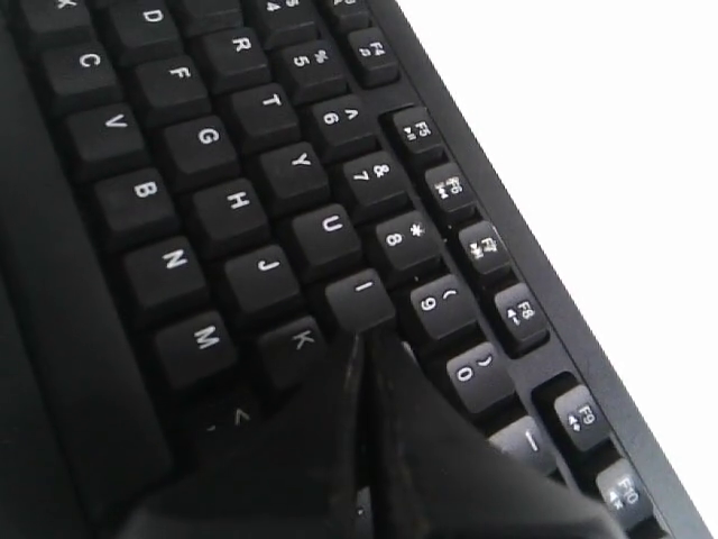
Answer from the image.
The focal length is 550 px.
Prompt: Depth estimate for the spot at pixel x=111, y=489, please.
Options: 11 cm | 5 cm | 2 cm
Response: 11 cm

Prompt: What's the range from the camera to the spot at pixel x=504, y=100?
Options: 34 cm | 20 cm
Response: 20 cm

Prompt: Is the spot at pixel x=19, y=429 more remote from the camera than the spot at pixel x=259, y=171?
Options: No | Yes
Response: No

